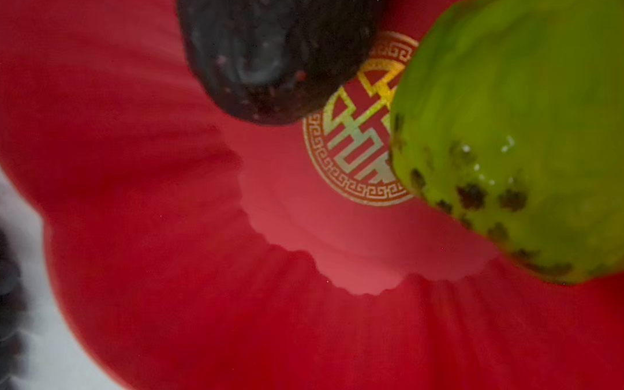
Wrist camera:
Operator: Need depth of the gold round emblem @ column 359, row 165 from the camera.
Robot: 158 mm
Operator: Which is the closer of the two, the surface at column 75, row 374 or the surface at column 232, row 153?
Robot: the surface at column 232, row 153
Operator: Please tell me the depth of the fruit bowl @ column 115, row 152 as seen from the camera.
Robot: 163 mm
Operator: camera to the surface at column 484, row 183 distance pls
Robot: 81 mm
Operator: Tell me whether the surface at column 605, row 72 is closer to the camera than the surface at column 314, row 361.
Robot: yep
